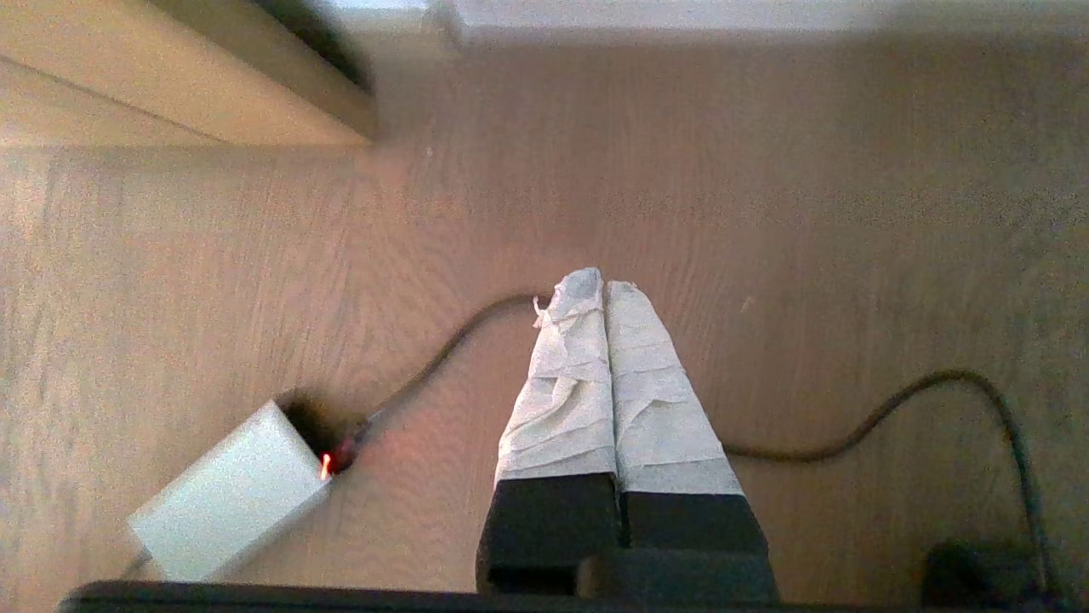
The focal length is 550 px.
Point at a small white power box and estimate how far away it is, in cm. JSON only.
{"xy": [225, 503], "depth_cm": 56.7}
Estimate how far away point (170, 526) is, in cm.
57.6
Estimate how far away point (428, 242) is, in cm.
58.6
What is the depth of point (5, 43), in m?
0.308
